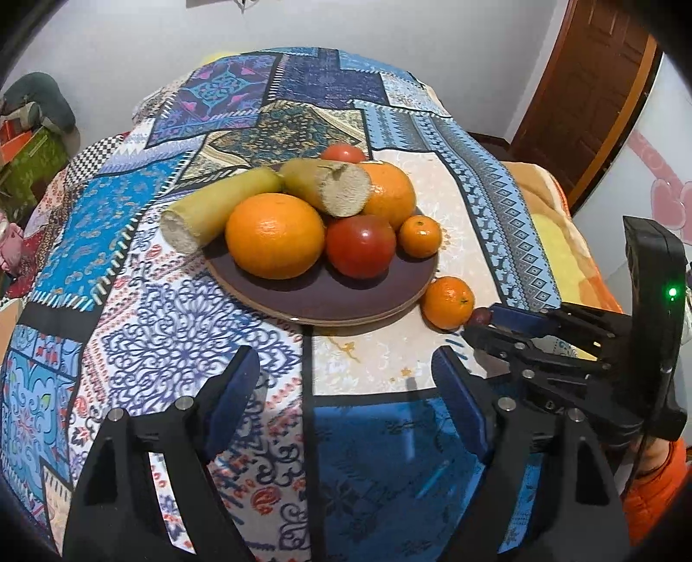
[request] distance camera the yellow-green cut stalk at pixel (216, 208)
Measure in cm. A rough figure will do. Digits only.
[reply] 15
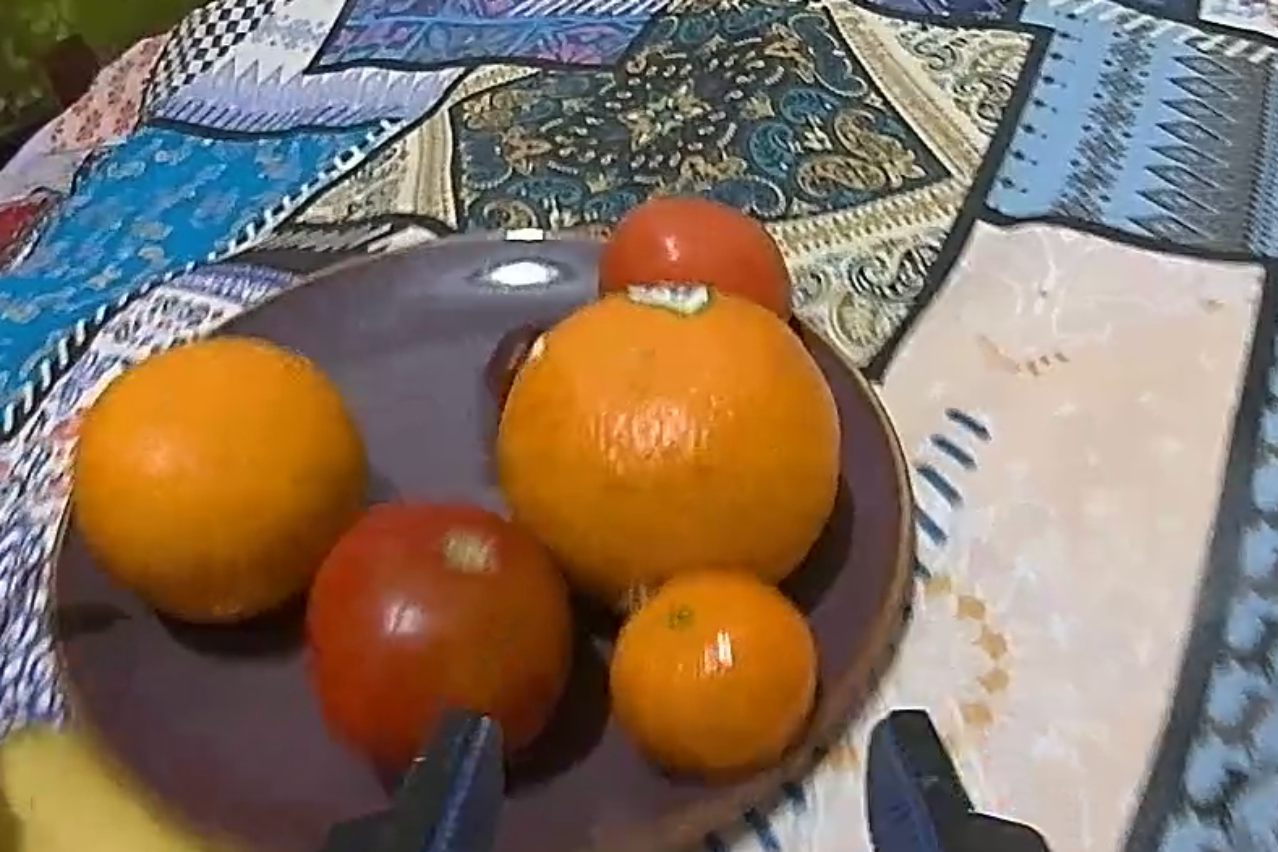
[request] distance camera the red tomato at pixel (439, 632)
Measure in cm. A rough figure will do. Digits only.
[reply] 16
